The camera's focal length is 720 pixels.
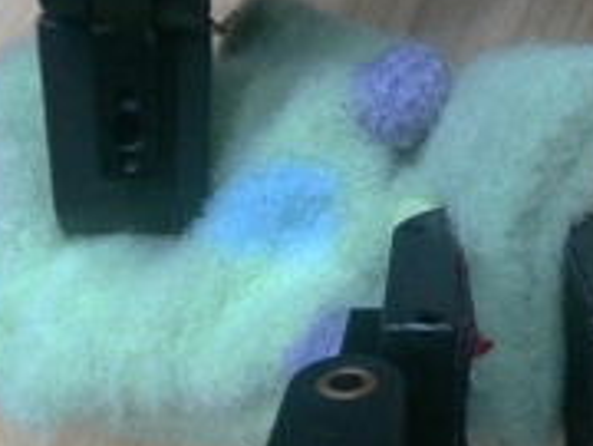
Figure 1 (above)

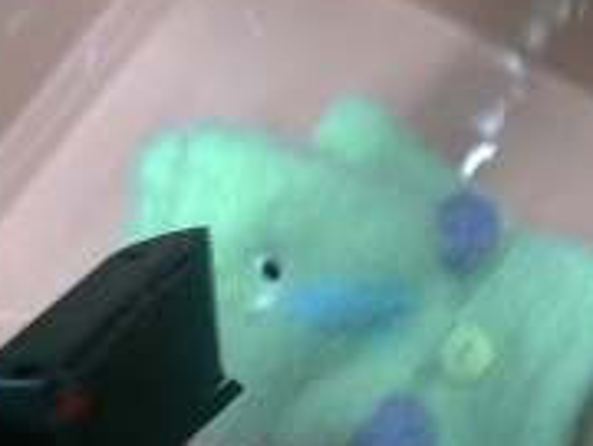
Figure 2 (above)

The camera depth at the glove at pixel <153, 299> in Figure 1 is 0.12 m.
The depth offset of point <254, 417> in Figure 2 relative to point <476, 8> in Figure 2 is -0.04 m.
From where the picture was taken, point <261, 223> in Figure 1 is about 0.12 m away.
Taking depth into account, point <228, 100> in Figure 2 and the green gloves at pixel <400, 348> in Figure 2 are 0.11 m apart.
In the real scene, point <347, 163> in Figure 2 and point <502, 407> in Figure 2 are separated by 0.06 m, point to point.
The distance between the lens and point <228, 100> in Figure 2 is 0.23 m.
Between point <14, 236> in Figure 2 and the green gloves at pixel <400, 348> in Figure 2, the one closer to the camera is the green gloves at pixel <400, 348> in Figure 2.
